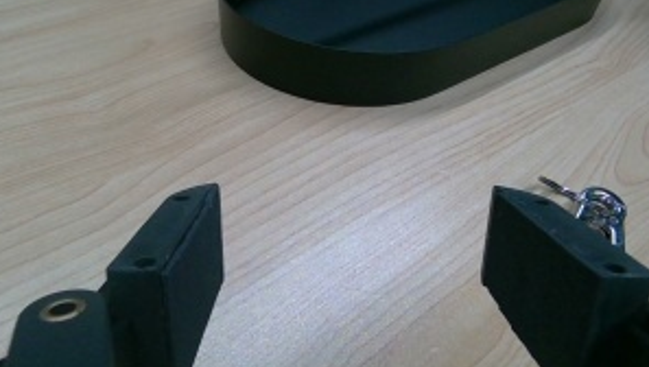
Seen from the camera, which is farther off, the surface at column 553, row 62 or the surface at column 119, row 304? -> surface at column 553, row 62
Seen from the camera, which is farther off, the surface at column 488, row 53 or the surface at column 440, row 328? -> surface at column 488, row 53
Seen from the camera, which is farther off, the surface at column 407, row 84 or the surface at column 588, row 12? -> surface at column 588, row 12
Give me the range from the camera to the surface at column 298, row 70. (Unit: cm) -> 23.4
Report the point-to-point distance between the surface at column 588, row 12 and the surface at column 298, row 70. (Unit: cm) -> 21.5
Between the surface at column 407, row 84 and the surface at column 488, row 53, what's the distance (cm)? -> 5.9
